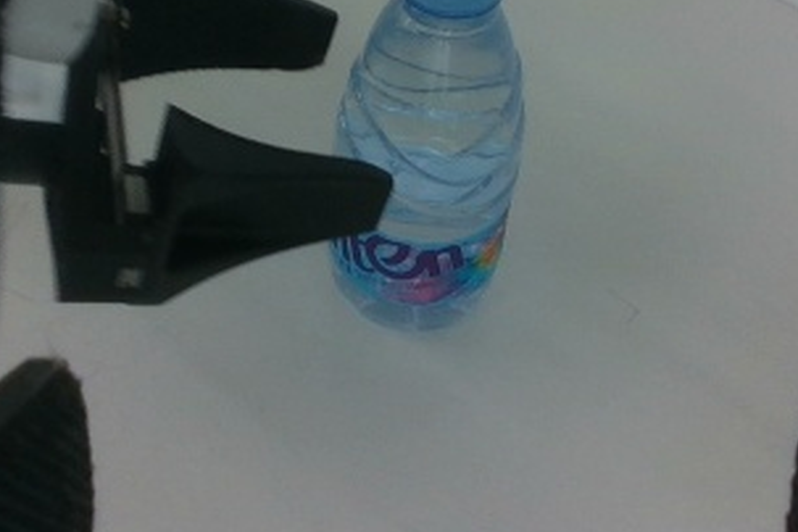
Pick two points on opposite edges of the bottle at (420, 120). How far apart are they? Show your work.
Actual span ≈ 5.9 cm
Opposite edges: (337, 111), (523, 132)
Span in the image = √((523 - 337)² + (132 - 111)²) = 187 px
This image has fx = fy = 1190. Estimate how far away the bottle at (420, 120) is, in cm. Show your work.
Depth = focal length × actual span / span in the image = 1190 × 5.9 / 187 = 37.5 cm
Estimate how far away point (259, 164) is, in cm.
29.1
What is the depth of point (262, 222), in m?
0.296
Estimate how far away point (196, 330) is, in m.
0.446
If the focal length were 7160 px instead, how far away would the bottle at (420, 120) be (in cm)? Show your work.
Depth = focal length × actual span / span in the image = 7160 × 5.9 / 187 = 225.9 cm
